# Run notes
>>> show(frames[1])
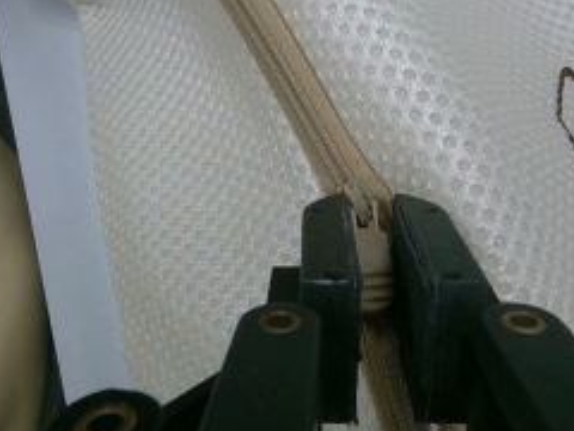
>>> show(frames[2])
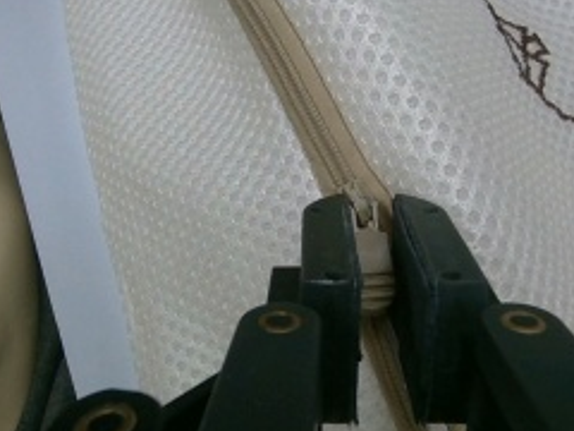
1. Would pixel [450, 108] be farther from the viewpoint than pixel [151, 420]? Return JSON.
{"value": true}
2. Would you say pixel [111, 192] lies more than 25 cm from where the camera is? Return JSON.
{"value": false}
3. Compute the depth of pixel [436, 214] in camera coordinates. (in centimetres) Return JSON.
{"value_cm": 8.9}
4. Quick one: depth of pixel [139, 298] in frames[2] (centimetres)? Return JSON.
{"value_cm": 13.3}
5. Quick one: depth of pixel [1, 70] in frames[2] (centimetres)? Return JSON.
{"value_cm": 19.2}
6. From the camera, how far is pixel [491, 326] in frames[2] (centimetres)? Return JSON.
{"value_cm": 6.6}
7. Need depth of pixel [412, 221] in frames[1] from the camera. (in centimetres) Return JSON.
{"value_cm": 8.7}
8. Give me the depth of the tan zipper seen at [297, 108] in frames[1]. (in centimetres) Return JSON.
{"value_cm": 10.4}
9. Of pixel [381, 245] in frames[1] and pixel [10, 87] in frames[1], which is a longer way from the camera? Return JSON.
{"value": "pixel [10, 87] in frames[1]"}
